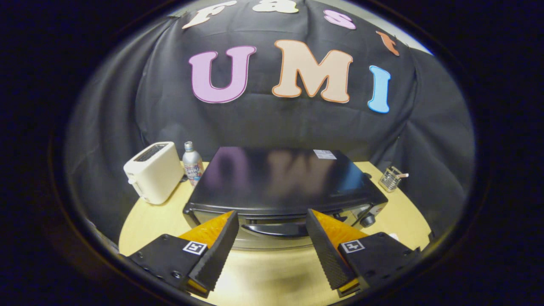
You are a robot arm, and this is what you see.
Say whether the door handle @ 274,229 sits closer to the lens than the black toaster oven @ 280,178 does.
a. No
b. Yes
b
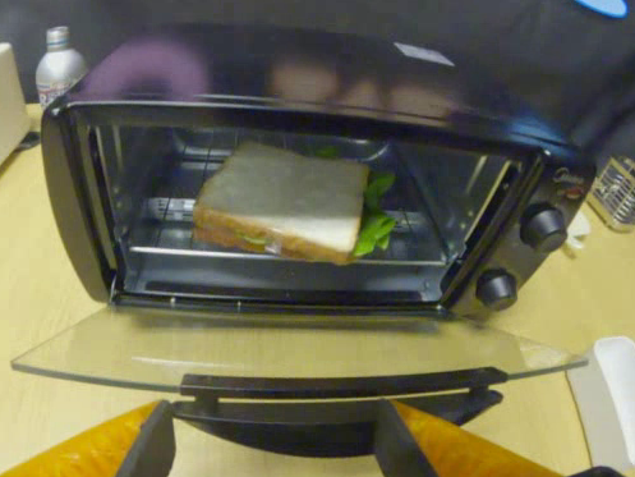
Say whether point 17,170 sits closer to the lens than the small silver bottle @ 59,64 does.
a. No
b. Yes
a
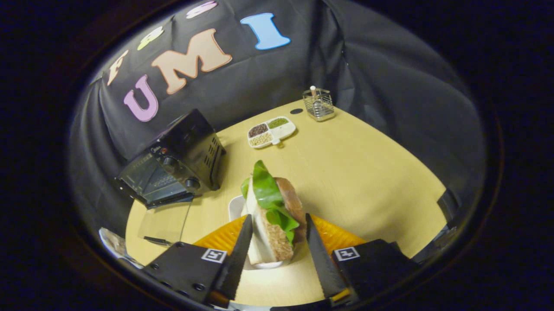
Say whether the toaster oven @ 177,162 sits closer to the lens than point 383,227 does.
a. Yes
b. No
b
